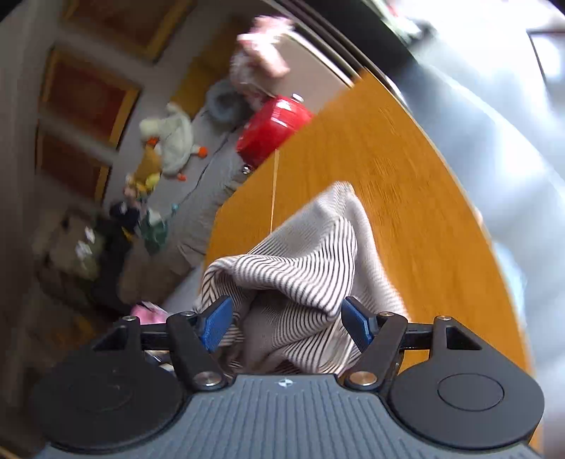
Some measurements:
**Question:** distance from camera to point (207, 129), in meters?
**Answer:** Looks like 1.61 meters.

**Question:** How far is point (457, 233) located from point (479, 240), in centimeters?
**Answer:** Roughly 2 centimeters.

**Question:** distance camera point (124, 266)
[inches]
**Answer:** It's roughly 97 inches from the lens.

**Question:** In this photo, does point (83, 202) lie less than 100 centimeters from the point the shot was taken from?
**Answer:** no

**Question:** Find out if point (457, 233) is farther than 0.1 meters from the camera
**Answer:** yes

